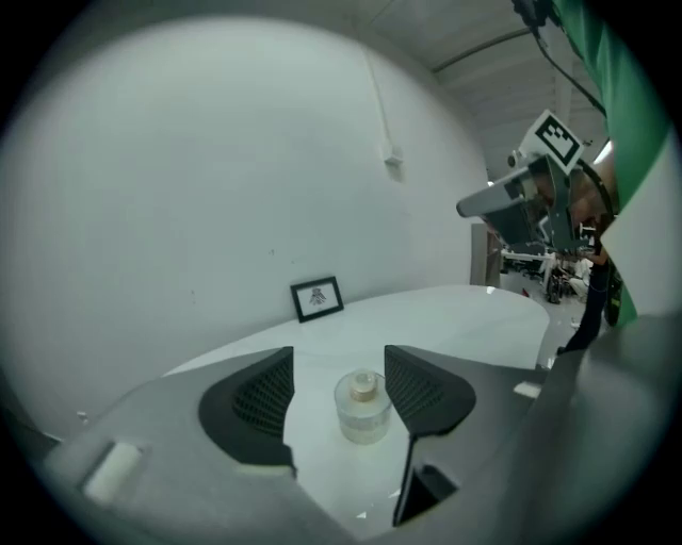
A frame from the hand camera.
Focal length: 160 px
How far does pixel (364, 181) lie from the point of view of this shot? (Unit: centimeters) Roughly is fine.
That's 56cm.
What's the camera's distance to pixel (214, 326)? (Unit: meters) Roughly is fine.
Roughly 0.37m from the viewpoint.
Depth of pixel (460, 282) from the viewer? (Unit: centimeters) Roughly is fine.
It's roughly 107cm from the lens.
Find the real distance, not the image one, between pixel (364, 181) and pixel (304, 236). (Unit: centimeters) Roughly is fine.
The distance is about 32cm.
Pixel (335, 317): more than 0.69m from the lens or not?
nope
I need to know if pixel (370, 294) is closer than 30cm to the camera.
nope
